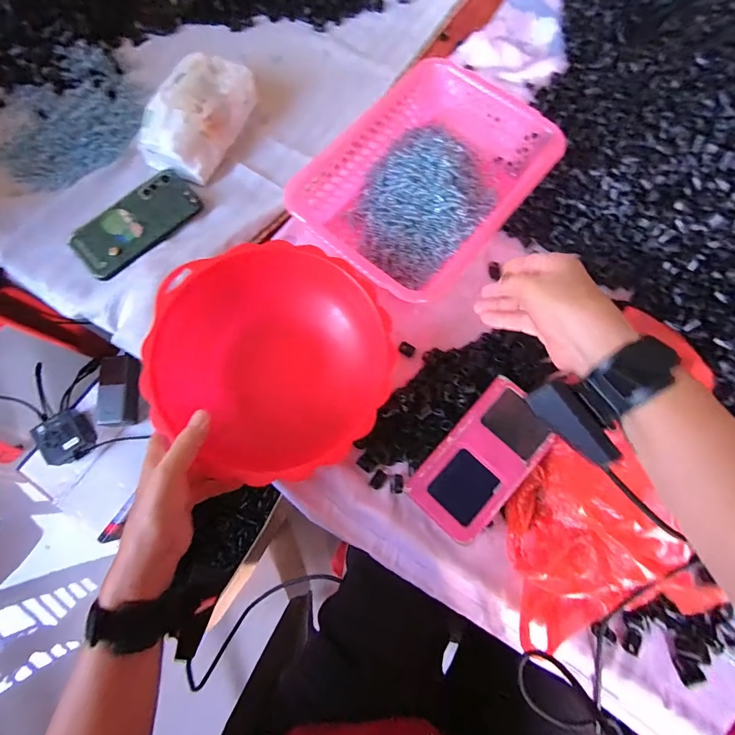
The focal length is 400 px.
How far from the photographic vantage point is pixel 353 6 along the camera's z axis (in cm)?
61.4

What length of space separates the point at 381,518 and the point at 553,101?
24.65 inches

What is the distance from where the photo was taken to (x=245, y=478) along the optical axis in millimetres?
374

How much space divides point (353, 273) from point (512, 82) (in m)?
0.44

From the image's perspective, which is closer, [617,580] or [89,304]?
[617,580]

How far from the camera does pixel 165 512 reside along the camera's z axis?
1.074 feet

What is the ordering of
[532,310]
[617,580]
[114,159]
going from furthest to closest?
[114,159], [617,580], [532,310]

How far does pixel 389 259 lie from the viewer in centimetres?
49.4

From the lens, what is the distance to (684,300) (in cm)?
48.6

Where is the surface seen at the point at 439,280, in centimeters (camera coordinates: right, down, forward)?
(8.7, -10.7, 48.1)

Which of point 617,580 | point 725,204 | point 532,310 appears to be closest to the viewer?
point 532,310

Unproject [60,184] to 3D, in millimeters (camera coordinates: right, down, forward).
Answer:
(-401, -240, 497)

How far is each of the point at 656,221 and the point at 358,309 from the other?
38.4 cm

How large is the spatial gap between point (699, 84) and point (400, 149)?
37.1 centimetres

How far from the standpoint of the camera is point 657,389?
258 mm

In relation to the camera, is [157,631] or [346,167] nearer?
[157,631]

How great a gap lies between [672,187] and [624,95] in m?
0.15

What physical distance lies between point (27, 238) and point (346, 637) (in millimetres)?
642

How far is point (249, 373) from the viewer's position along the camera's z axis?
46.0 centimetres

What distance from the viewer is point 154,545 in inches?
12.60

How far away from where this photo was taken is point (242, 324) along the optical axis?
45.5 centimetres

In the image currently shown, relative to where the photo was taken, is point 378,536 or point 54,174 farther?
point 54,174

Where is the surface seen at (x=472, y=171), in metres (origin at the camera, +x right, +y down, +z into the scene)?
(0.142, -0.266, 0.532)
